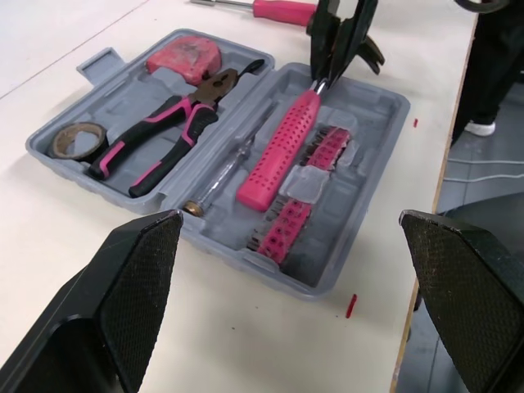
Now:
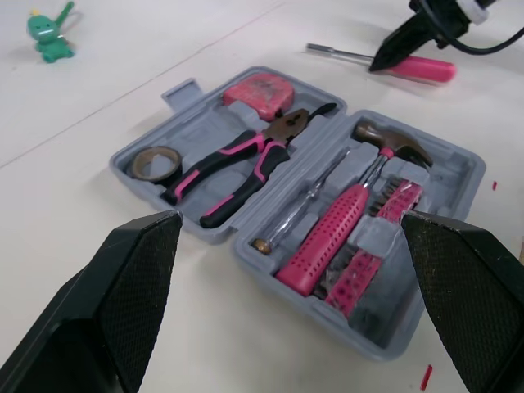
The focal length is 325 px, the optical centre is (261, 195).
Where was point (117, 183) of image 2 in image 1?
[40, 166]
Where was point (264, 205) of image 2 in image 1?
[193, 168]
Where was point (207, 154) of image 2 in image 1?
[132, 124]
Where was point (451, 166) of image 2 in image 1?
[379, 109]
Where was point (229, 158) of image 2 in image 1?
[156, 126]
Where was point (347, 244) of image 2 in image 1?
[278, 195]
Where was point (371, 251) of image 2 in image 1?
[301, 199]
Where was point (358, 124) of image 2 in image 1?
[287, 78]
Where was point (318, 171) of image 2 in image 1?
[247, 128]
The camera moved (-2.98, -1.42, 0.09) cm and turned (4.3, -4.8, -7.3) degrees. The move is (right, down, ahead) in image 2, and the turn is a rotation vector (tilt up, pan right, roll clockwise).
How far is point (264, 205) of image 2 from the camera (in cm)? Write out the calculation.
Same point in image 1: (193, 168)
Lens distortion: small
Without the rotation = (193, 168) rotated by (-4.3, 4.8, 7.3) degrees = (224, 186)
Parallax in x = 224 - 264 = -40 px
Pixels from centre = 224 - 261 = -37 px
Depth = (focal length · move right - pixels from centre · move ahead) / parallax = (325 · (-2.98) - (-37) · 0.09) / (-40) = (-968.5 - (-3.33)) / (-40) = -965.17 / (-40) = 24.1 cm
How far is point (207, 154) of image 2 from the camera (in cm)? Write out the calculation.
Same point in image 1: (132, 124)
Lens distortion: small
Without the rotation = (132, 124) rotated by (-4.3, 4.8, 7.3) degrees = (172, 137)
Parallax in x = 172 - 207 = -35 px
Pixels from centre = 172 - 261 = -89 px
Depth = (focal length · move right - pixels from centre · move ahead) / parallax = (325 · (-2.98) - (-89) · 0.09) / (-35) = (-968.5 - (-8.01)) / (-35) = -960.49 / (-35) = 27.4 cm
